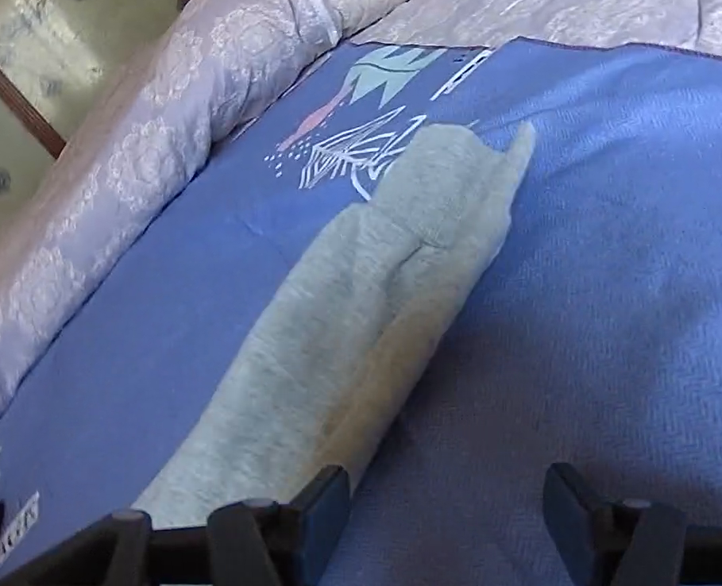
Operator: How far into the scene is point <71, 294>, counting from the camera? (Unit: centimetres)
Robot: 64.2 cm
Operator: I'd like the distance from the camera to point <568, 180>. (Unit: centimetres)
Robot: 20.7 cm
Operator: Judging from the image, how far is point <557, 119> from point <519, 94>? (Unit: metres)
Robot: 0.046 m
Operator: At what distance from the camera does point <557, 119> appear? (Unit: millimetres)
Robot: 237 mm
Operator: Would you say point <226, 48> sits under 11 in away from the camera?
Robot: no
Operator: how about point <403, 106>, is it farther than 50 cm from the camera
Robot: no
